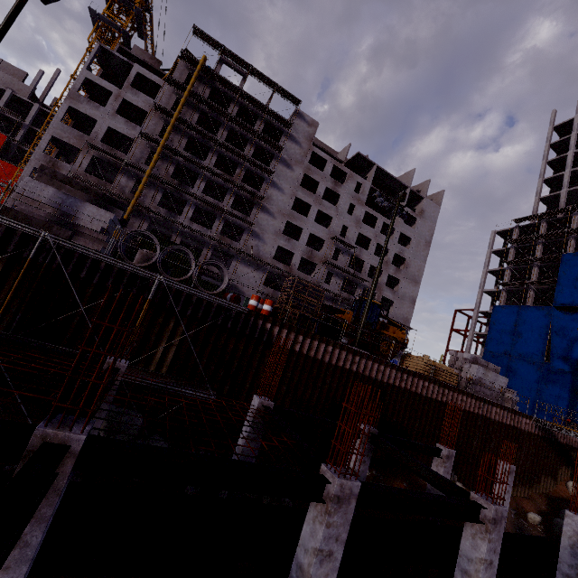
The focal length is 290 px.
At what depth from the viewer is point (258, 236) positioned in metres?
40.2

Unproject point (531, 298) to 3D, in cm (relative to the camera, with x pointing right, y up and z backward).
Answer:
(3755, -147, -4475)

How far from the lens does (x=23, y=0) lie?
12.2 m

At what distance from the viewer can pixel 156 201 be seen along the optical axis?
1384 inches

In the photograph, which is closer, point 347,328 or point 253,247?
point 347,328

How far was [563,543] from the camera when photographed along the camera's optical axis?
9.48m

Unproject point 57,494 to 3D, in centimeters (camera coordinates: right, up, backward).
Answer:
(-312, -277, -390)

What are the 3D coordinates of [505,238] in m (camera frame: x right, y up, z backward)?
(41.73, 9.67, -55.75)

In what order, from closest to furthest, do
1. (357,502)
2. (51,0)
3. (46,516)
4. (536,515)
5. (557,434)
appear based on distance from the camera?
(46,516) < (357,502) < (51,0) < (536,515) < (557,434)

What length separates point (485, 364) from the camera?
23.8m

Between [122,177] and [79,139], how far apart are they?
5578 millimetres

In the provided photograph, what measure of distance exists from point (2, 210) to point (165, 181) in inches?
944

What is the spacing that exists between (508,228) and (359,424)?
203 feet

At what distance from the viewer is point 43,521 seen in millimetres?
3828

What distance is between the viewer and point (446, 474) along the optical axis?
13.7 meters

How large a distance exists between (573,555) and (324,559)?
9.80m

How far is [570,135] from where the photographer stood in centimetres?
5331

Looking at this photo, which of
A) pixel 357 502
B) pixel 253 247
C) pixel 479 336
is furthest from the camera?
pixel 479 336

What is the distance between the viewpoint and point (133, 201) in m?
31.8

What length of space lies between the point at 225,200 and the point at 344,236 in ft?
69.2

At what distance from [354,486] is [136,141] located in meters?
40.9

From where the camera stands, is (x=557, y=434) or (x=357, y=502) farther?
(x=557, y=434)

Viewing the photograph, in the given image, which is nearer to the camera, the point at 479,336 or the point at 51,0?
the point at 51,0
